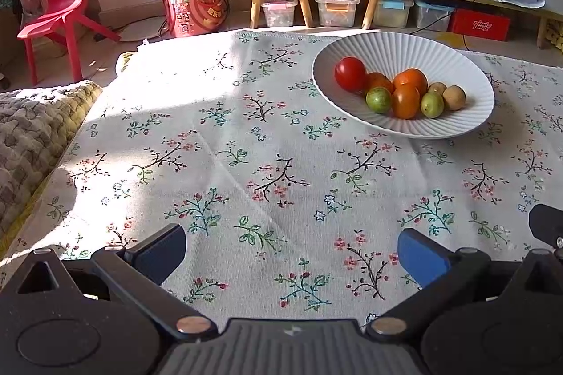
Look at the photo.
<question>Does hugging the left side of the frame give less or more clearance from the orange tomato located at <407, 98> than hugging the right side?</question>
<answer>more</answer>
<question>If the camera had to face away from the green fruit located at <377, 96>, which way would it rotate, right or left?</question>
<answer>left</answer>
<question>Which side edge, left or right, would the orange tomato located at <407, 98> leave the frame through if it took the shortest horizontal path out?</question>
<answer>right</answer>
